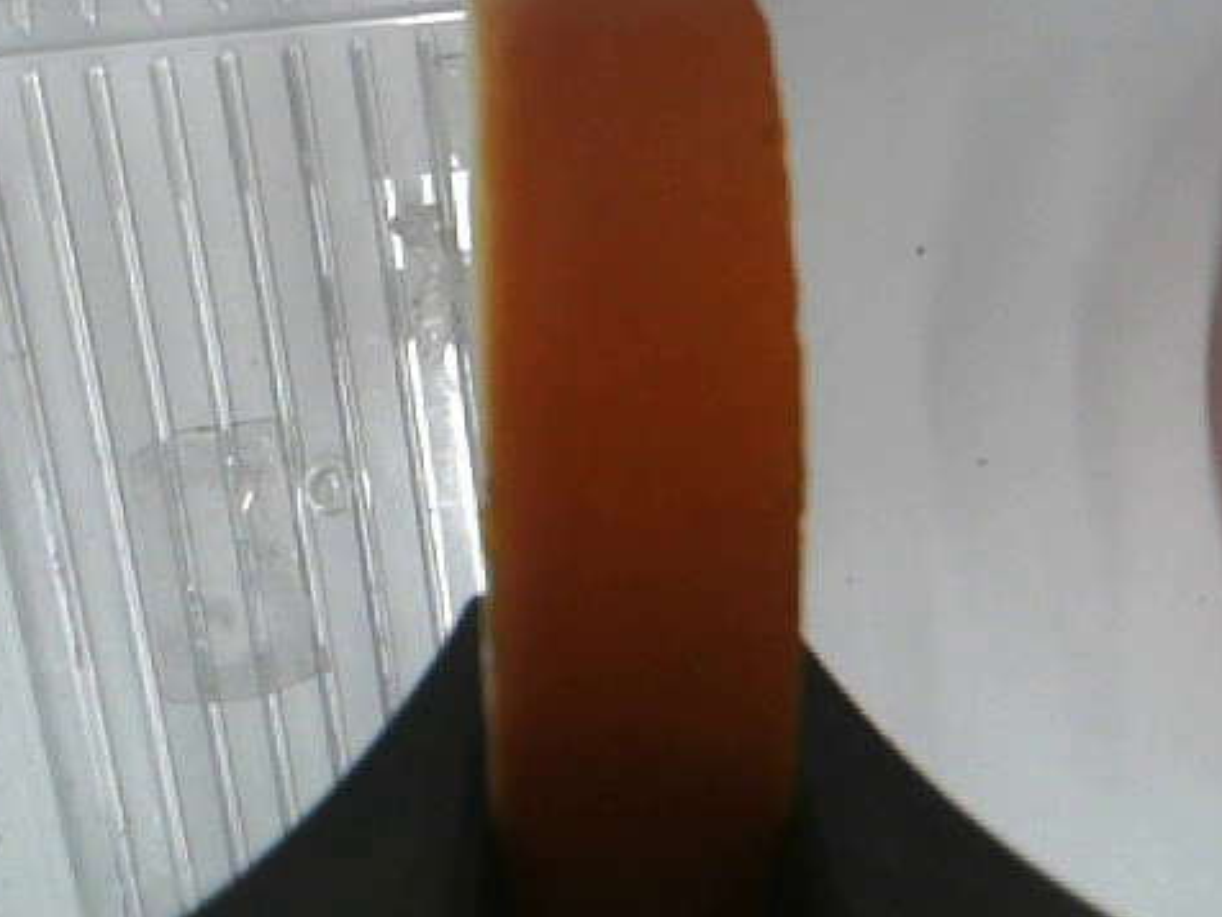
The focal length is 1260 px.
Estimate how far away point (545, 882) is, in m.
0.083
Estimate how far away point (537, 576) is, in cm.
8.0
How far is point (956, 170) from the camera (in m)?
0.217
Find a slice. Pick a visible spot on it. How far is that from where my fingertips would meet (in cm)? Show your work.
Where the fingertips would meet: pixel (612, 682), depth ≈ 12.1 cm
Slice: pixel (637, 270), depth ≈ 8.1 cm
Forward = object depth - fingertip depth = 8.1 - 12.1 = -4.0 cm
Right of the fingertips ≈ 0.2 cm
Down from the fingertips ≈ -3.7 cm
Straight-line distance = √(forward² + right² + down²) = √((-4.0)² + 0.2² + (-3.7)²) = 5.5 cm
